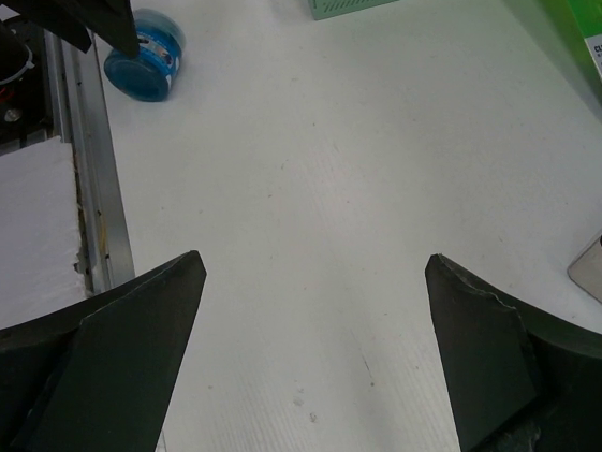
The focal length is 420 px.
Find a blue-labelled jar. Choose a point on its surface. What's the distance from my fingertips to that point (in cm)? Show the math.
Where the fingertips would meet: at (314, 264), depth ~ 14.9 cm
Blue-labelled jar: at (146, 76), depth ~ 42.4 cm
Forward = object depth - fingertip depth = 42.4 - 14.9 = 27.5 cm
Right of the fingertips ~ -18.2 cm
Down from the fingertips ~ -16.0 cm
Straight-line distance = sqrt(forward**2 + right**2 + down**2) = sqrt(27.5**2 + (-18.2)**2 + (-16.0)**2) = 36.7 cm
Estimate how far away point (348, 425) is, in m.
0.294
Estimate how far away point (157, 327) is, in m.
0.112
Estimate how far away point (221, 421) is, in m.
0.303
